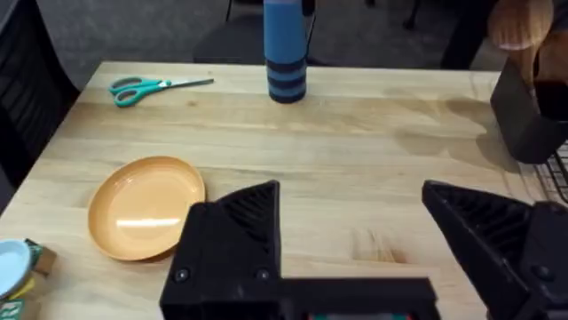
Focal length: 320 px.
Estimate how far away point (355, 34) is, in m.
2.210
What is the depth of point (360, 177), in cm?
52.7
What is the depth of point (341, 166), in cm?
54.1
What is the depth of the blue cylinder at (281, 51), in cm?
56.4
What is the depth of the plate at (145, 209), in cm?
48.5
